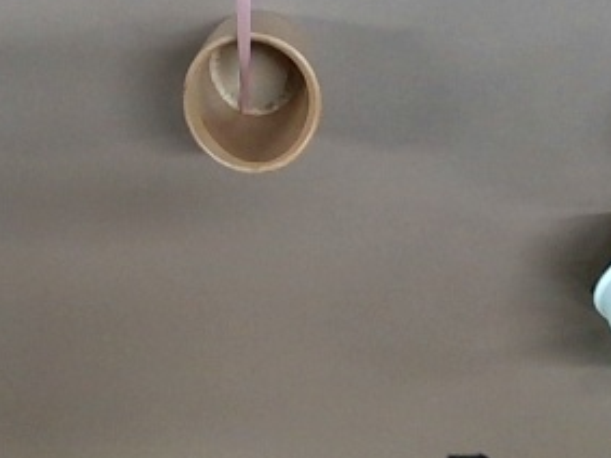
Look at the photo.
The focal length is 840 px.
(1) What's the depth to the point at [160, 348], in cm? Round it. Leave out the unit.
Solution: 67
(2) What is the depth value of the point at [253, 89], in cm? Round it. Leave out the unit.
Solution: 58
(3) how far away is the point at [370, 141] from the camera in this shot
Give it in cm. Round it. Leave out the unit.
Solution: 61
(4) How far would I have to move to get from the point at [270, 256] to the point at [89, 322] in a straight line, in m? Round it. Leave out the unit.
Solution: 0.15
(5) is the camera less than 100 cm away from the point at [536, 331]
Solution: Yes.
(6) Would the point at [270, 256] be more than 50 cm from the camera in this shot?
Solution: Yes.
